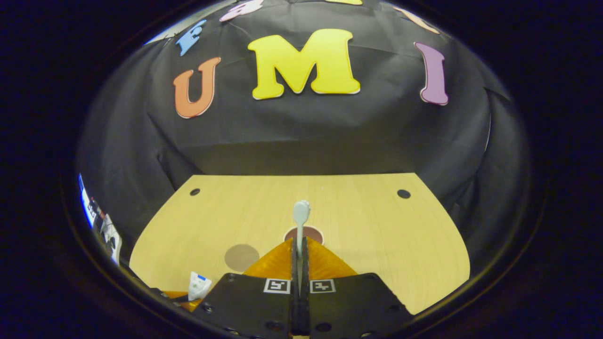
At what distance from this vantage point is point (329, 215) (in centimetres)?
43.4

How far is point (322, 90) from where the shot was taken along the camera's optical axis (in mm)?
411

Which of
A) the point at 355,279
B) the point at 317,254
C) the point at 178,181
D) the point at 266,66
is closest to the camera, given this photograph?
the point at 355,279

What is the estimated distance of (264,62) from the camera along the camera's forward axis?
36.9cm

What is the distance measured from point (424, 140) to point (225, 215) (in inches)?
31.15

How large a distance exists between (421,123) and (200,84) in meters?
0.875

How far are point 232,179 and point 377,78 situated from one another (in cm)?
72.1

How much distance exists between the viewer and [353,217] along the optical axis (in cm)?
41.7

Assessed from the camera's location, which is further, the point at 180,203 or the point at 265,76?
the point at 180,203

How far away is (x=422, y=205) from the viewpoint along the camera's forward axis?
0.405 metres

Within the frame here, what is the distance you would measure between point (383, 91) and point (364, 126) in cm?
15.8

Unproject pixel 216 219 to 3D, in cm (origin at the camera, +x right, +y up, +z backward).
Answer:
(-28.0, -17.1, -41.6)

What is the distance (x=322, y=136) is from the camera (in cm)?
50.7

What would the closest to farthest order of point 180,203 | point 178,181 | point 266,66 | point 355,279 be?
point 355,279 → point 266,66 → point 180,203 → point 178,181

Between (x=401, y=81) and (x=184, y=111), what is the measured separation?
0.862 metres

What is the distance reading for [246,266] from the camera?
0.923ft

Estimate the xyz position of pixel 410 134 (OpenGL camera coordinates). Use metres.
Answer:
(0.401, 0.163, -0.441)

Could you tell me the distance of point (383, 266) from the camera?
0.256 meters

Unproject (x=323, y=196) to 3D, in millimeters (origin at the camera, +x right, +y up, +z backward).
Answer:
(71, -90, -511)

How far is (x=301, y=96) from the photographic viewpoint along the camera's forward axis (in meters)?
0.433

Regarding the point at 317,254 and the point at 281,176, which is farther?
the point at 281,176

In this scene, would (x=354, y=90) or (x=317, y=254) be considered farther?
(x=354, y=90)

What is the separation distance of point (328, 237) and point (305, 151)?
34.5 centimetres
